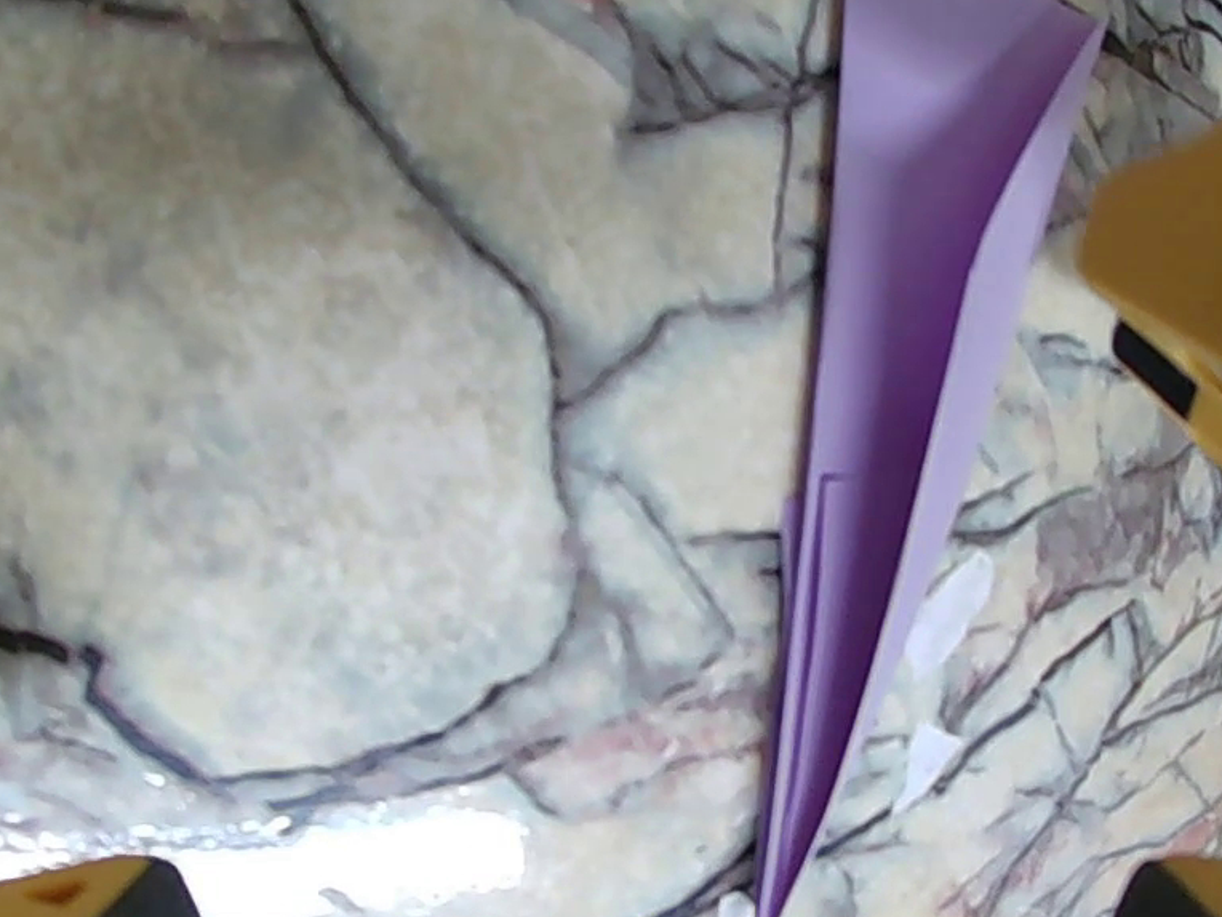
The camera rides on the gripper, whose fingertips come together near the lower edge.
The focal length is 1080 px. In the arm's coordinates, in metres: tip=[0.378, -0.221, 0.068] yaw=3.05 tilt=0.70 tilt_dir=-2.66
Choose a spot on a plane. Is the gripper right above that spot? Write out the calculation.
Plane: pixel (906, 373)
Where the gripper would land: (351, 702)
Gap right in the picture ≈ 0.106 m
Gap up in the picture ≈ 0.041 m
Picture right, in the arm's axes = (cos(yaw), sin(yaw)) = (cos(3.05), sin(3.05)) = (-0.996, 0.091)
Picture up, in the arm's axes = (-sin(yaw), cos(yaw)) = (-0.091, -0.996)
Move = gap right × picture right + gap up × picture up = 0.106 × (-0.996, 0.091) + 0.041 × (-0.091, -0.996) = (-0.109, -0.031) m
New position = tip + move = (0.378, -0.221) + (-0.109, -0.031) = (0.269, -0.252) m
Length of the move = √((-0.109)² + (-0.031)²) = 0.113 m
Lined up (within 0.02 m)? 0.113 ≥ 0.02, so no
